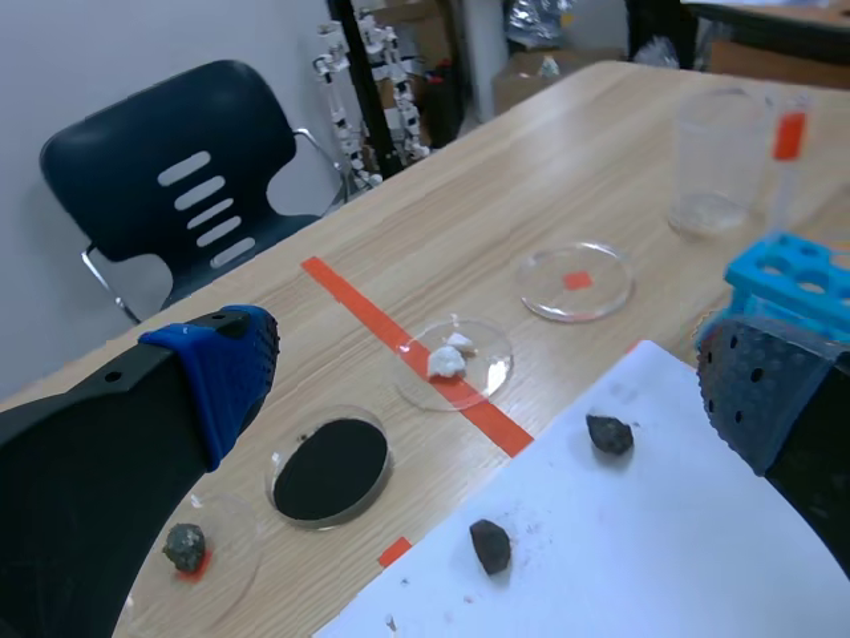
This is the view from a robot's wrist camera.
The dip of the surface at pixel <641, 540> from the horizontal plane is 1°.
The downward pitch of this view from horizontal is 42°.
